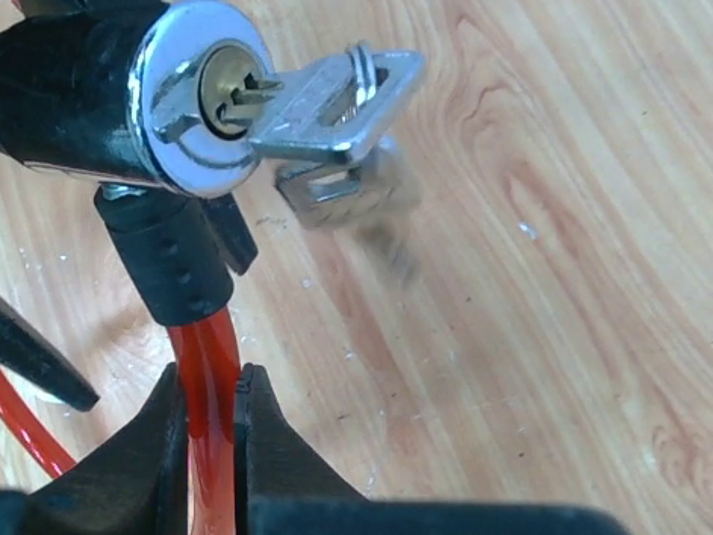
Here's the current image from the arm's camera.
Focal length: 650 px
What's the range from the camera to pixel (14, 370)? 11.9 centimetres.
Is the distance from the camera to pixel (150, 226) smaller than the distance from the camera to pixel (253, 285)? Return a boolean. True
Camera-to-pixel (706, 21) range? 32.8 centimetres.
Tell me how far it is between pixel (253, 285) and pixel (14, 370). 19.8 centimetres.
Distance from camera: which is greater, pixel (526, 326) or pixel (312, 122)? Pixel (526, 326).
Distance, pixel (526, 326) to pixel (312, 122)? 23.2 centimetres.
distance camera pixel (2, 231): 33.4 centimetres.
